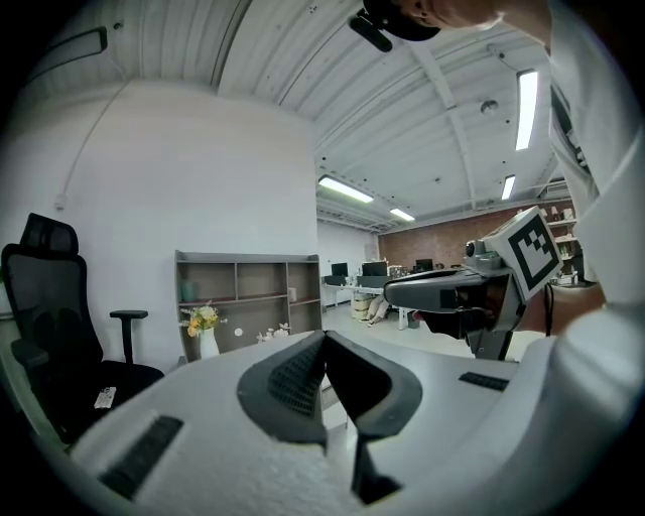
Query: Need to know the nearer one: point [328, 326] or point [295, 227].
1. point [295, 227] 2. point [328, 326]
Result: 1
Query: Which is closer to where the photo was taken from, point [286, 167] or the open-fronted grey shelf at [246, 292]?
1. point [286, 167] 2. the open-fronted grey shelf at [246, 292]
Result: 2
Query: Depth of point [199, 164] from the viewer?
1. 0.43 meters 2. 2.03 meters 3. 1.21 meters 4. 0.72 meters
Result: 4
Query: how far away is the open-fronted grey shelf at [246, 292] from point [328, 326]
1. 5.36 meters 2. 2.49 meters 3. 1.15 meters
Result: 2
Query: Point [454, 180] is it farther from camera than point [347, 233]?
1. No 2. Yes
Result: 1
